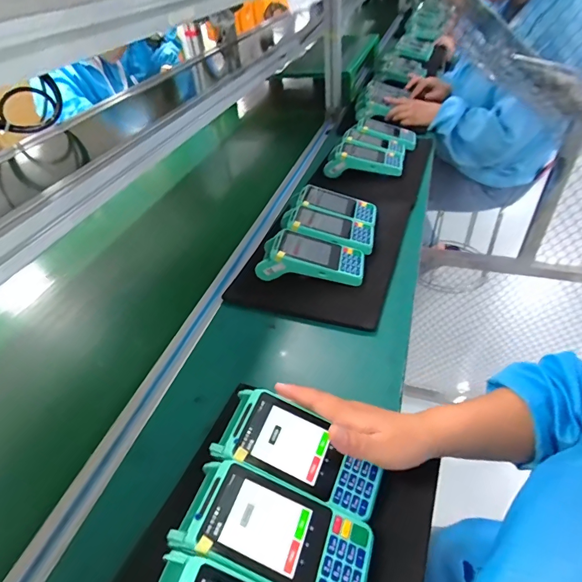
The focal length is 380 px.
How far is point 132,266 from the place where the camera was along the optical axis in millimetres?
1910

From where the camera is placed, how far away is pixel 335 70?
113.4 cm

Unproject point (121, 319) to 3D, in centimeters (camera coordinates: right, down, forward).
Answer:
(-90.6, 15.0, 201.2)

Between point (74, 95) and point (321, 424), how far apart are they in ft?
4.52

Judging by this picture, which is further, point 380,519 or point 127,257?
point 127,257

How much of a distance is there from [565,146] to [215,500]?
2.394ft

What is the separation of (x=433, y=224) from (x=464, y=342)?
728mm

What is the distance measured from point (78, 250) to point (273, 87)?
1.15m

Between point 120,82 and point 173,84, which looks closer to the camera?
point 120,82

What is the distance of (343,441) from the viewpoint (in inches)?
12.84

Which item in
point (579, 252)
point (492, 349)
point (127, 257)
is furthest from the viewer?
point (127, 257)

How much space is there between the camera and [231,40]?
116.3cm

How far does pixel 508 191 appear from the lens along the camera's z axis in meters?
1.40

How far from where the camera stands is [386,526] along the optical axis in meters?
0.35

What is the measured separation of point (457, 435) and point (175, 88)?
1978mm

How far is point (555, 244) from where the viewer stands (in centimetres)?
77.6

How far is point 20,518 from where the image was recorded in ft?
4.87

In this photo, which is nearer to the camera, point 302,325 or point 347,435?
point 347,435

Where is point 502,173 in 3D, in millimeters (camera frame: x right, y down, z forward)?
(722, -401, 1288)

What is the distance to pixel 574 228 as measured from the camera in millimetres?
749

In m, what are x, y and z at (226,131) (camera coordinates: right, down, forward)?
(-0.264, -0.652, 1.537)

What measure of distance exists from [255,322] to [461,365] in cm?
77.3

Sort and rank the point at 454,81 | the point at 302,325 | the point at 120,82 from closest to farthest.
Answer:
the point at 302,325 < the point at 454,81 < the point at 120,82
